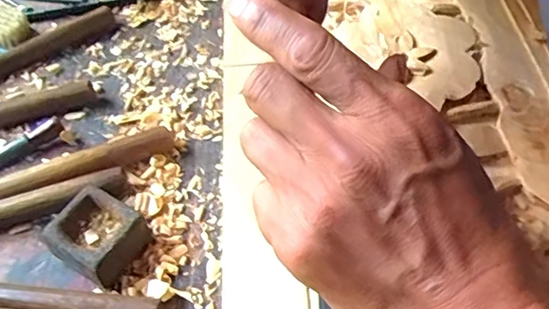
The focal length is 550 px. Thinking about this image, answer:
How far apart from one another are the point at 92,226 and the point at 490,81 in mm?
265

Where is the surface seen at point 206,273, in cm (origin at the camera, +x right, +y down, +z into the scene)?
(-4.1, 7.3, 33.5)

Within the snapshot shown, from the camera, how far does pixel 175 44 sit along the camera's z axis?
0.477m

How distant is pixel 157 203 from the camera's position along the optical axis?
0.360 meters

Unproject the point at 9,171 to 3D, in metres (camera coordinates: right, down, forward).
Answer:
(-0.182, 0.012, 0.376)

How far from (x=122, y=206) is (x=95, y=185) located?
1.33 inches

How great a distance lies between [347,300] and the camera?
209 mm

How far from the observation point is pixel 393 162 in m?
0.199

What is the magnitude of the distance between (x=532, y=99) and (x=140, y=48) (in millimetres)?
309

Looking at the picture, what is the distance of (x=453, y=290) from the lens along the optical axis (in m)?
0.199

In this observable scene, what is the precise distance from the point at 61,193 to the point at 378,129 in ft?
0.775

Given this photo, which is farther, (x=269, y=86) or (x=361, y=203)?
(x=269, y=86)

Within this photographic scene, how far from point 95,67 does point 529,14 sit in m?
0.335

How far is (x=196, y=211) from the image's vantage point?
14.33 inches

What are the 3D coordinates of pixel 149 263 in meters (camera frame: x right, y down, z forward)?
(-0.077, 0.068, 0.337)

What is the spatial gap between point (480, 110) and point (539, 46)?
72mm

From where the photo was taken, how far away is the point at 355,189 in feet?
0.652

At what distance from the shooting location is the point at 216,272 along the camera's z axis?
1.095 feet

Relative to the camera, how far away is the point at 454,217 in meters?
0.203

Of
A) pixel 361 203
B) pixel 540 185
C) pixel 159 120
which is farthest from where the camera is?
pixel 159 120

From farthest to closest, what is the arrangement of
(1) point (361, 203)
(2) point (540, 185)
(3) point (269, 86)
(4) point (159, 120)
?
(4) point (159, 120), (2) point (540, 185), (3) point (269, 86), (1) point (361, 203)

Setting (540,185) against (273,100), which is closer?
(273,100)

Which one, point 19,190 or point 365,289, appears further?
point 19,190
